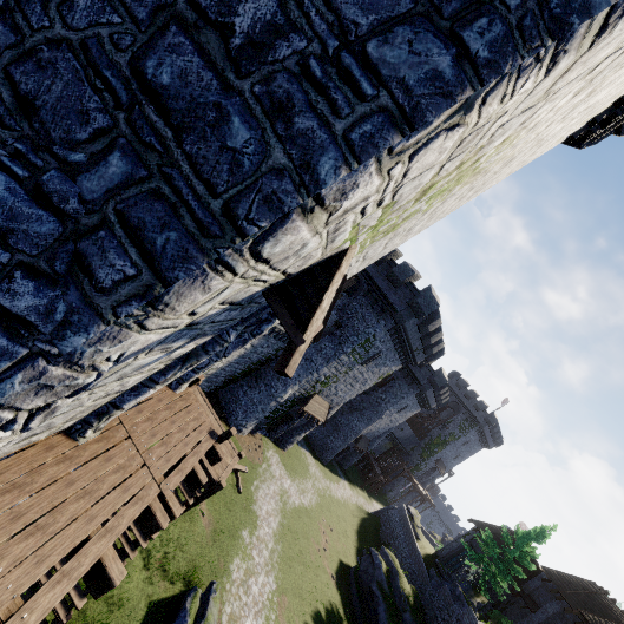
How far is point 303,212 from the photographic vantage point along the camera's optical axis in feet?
9.21

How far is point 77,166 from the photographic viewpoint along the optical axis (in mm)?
2697

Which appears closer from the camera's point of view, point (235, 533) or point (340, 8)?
point (340, 8)

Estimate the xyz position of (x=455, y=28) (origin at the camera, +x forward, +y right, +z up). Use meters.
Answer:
(2.50, 1.02, 2.00)

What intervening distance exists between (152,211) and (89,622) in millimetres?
13913

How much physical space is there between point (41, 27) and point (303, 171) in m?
2.22

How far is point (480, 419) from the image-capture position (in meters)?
64.6

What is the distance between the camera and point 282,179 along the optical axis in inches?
104

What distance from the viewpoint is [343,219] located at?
3.48 m

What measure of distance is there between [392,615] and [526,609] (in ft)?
51.0

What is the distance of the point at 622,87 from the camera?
276 inches

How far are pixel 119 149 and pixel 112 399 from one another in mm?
4235

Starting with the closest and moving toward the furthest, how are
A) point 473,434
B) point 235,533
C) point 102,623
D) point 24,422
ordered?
point 24,422 → point 102,623 → point 235,533 → point 473,434

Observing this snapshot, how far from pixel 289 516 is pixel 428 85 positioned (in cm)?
3030

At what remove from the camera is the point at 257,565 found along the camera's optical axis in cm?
2096

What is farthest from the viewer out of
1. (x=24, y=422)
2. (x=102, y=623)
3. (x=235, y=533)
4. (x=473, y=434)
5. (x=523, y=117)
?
(x=473, y=434)

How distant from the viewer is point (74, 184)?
269cm

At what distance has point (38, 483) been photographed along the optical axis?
5004 millimetres

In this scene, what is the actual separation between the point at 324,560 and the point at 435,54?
33595mm

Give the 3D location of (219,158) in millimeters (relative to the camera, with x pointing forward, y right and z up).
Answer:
(2624, -646, 1092)

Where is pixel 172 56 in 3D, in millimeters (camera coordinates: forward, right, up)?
(2645, -1002, 1858)

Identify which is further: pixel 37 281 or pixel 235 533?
pixel 235 533
